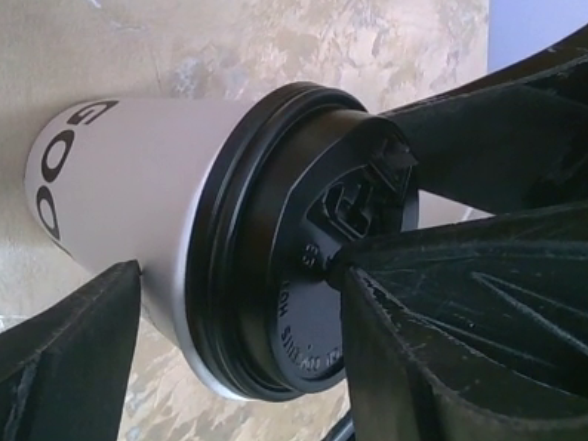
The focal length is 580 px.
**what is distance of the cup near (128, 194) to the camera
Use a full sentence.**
In this image, the depth of the cup near (128, 194) is roughly 154 mm.

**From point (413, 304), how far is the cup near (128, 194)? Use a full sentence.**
A straight line from point (413, 304) to the cup near (128, 194) would be 80 mm long.

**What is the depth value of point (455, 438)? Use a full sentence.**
The image puts point (455, 438) at a depth of 64 mm.

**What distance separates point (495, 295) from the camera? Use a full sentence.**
Point (495, 295) lies at roughly 143 mm from the camera.

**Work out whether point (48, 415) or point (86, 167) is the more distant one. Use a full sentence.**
Between point (48, 415) and point (86, 167), the greater distance from the camera belongs to point (86, 167).

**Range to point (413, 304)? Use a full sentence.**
In this image, the depth of point (413, 304) is roughly 150 mm.

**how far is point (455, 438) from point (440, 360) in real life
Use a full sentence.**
A string stretched from point (440, 360) to point (455, 438) would measure 25 mm.

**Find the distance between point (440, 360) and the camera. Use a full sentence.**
The image puts point (440, 360) at a depth of 88 mm.

